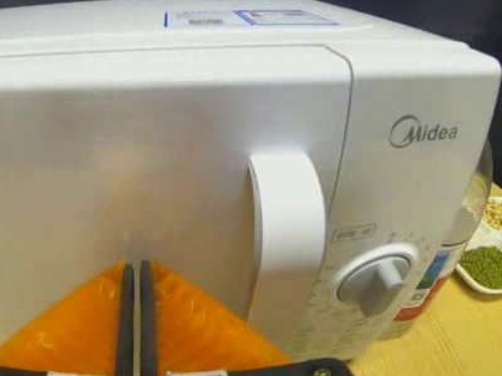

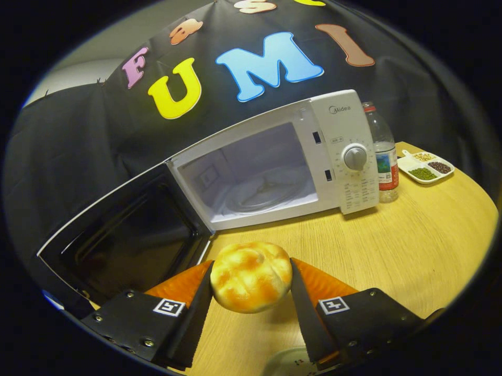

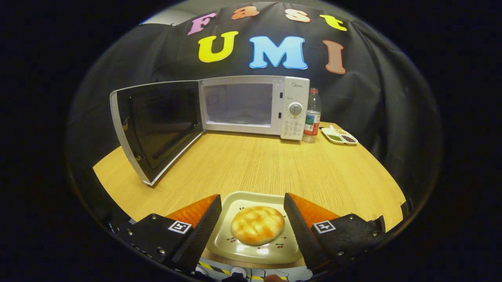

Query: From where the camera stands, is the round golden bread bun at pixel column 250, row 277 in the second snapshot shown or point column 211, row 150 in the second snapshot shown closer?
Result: The round golden bread bun at pixel column 250, row 277 in the second snapshot shown is the nearer one.
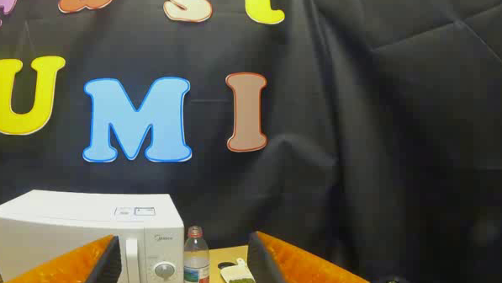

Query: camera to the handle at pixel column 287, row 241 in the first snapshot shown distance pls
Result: I'd estimate 4.8 in.
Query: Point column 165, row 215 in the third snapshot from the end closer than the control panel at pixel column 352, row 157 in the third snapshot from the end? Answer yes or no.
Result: No.
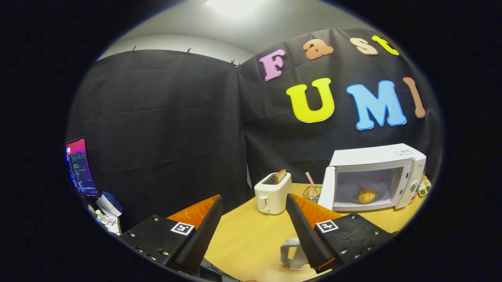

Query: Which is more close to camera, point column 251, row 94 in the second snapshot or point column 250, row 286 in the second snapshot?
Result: Point column 250, row 286 in the second snapshot, by the look of it.
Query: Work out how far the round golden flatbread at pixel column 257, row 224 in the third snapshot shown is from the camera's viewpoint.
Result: 5.0 in from the camera.
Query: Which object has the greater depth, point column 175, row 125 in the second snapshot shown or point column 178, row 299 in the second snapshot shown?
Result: Point column 175, row 125 in the second snapshot shown is more distant.
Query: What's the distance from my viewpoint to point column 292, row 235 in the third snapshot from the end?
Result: Roughly 5.6 in.
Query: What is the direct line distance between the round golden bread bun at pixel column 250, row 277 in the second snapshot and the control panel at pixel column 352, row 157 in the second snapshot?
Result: approx 9.2 in
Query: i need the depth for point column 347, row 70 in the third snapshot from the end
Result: Looks like 19.2 in.
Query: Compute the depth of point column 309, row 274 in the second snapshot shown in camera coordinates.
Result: Close to 4.1 in.
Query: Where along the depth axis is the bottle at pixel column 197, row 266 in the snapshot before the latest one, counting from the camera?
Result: Roughly 19.6 in.
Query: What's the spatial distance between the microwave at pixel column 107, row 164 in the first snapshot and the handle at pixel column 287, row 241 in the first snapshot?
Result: Just about 2.4 in.
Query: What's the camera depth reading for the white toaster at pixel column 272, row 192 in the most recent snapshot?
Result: Somewhere near 18.2 in.
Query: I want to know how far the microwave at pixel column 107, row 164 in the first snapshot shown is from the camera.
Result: The depth is 4.8 in.
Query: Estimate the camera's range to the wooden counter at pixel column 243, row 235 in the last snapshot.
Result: The wooden counter at pixel column 243, row 235 in the last snapshot sits about 14.9 in away.
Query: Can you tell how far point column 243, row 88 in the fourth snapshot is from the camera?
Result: Depth: 35.9 in.
